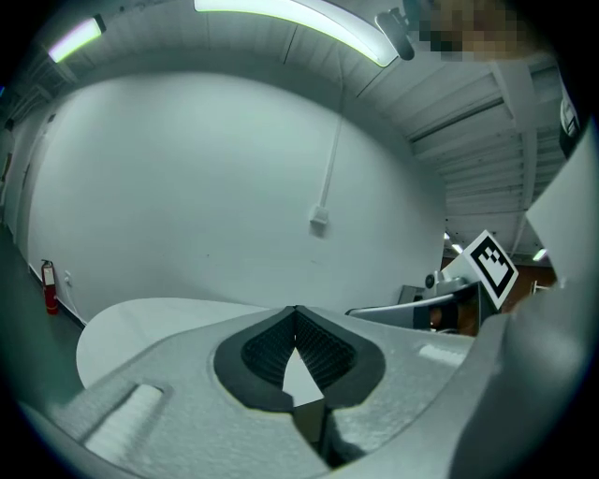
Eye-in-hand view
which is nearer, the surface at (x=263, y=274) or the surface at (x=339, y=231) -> That would be the surface at (x=263, y=274).
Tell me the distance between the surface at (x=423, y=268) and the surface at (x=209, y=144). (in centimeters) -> That's roughly 221.8cm.
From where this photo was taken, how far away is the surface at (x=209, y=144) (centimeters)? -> Approximately 63.0cm.
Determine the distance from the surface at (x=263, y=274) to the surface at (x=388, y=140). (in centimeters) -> ~159.6cm
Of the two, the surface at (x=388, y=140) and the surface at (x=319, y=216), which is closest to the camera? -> The surface at (x=319, y=216) is nearer.
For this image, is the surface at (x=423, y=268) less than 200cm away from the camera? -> Yes
